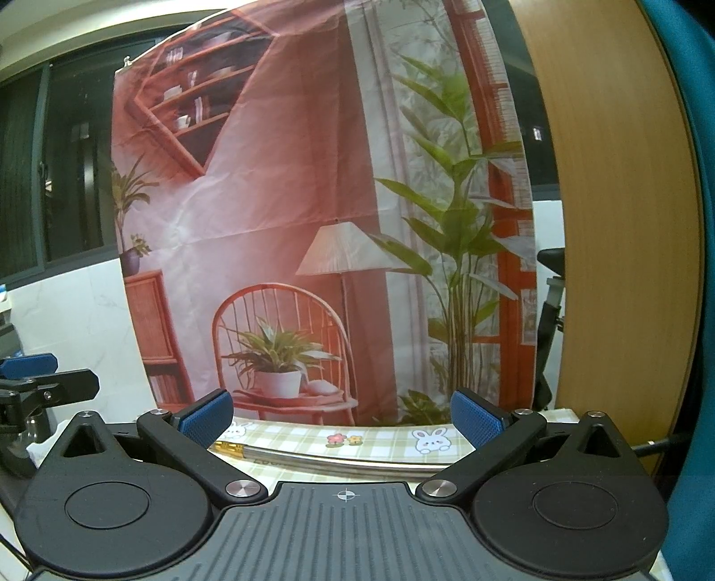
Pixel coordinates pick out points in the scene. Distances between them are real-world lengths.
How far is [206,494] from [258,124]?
2.966ft

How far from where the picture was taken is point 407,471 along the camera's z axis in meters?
0.517

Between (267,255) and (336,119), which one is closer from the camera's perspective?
(336,119)

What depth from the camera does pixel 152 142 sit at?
2.725 feet

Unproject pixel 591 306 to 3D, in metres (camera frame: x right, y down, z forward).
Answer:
(0.479, -0.018, 0.522)

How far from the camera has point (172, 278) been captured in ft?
3.013

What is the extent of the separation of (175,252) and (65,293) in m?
0.842

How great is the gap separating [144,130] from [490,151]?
3.382 feet

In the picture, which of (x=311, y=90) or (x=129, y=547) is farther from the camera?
(x=311, y=90)

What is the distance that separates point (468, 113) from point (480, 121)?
0.036m

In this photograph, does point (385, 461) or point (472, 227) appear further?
point (472, 227)

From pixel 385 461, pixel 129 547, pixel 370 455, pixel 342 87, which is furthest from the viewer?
pixel 342 87

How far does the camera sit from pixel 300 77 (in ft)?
2.306

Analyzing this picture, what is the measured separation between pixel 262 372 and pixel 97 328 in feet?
3.165

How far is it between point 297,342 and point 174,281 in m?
0.423

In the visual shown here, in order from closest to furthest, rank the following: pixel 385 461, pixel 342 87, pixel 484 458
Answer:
pixel 484 458
pixel 385 461
pixel 342 87

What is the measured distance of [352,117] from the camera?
2.349 ft

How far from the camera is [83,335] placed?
1224 millimetres

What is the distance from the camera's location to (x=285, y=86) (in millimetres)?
716

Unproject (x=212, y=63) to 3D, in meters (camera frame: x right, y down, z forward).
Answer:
(-0.388, -0.741, 0.726)

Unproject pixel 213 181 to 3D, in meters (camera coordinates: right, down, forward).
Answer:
(-0.356, -0.367, 0.822)

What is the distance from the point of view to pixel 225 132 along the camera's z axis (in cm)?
77.9

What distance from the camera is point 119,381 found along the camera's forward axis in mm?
1316
